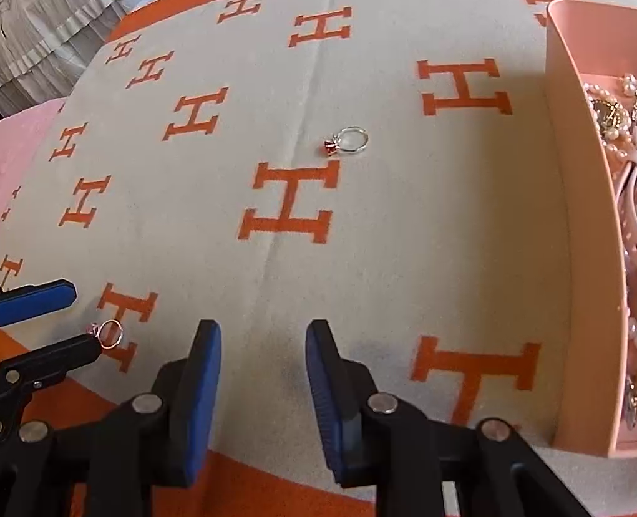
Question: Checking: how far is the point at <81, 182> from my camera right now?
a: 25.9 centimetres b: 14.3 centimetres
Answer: a

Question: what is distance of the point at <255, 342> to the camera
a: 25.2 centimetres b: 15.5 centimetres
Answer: b

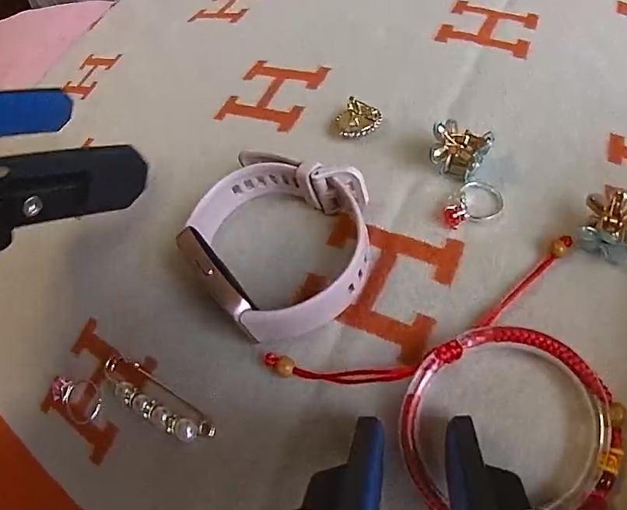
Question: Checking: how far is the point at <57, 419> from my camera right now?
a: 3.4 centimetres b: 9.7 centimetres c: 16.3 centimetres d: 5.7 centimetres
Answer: c

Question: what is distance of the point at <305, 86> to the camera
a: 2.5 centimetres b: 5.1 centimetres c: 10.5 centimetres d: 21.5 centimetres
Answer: d

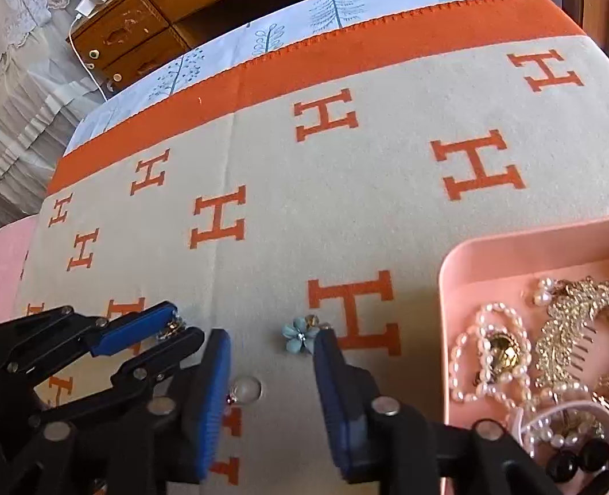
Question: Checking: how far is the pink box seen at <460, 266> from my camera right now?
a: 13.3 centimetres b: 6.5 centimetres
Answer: a

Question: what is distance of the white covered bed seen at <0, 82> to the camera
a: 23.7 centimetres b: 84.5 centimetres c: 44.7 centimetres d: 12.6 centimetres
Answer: b

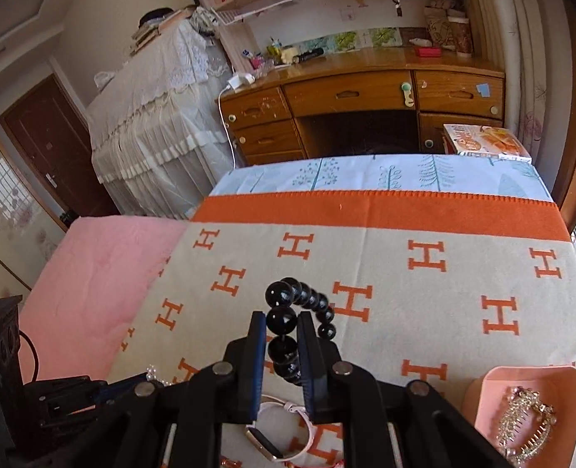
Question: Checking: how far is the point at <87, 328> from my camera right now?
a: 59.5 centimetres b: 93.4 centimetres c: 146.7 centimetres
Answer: a

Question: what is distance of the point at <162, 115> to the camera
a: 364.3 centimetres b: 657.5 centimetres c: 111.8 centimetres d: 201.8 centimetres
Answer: c

